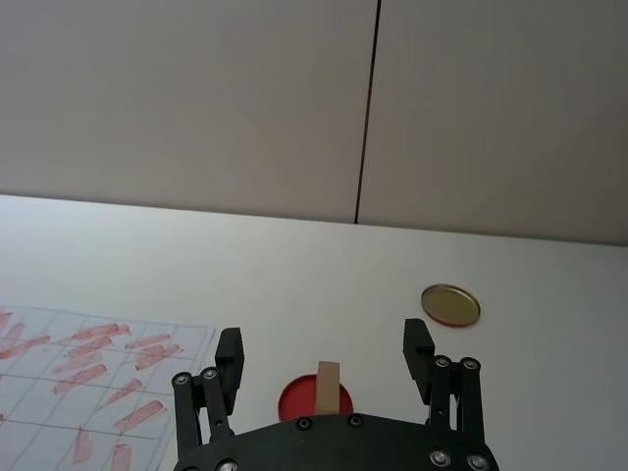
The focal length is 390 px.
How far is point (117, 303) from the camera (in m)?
0.425
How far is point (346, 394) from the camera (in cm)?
33.2
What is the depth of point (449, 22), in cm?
41.0
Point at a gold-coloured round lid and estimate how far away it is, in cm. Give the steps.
Pixel: (452, 306)
Edges: (422, 296), (479, 315)
Size in the image = sqrt((479 - 422)^2 + (315 - 296)^2) = 60 px
True size ≈ 6.2 cm
Depth = focal length * true size / size in the image = 390 * 6.2 / 60 = 40.3 cm
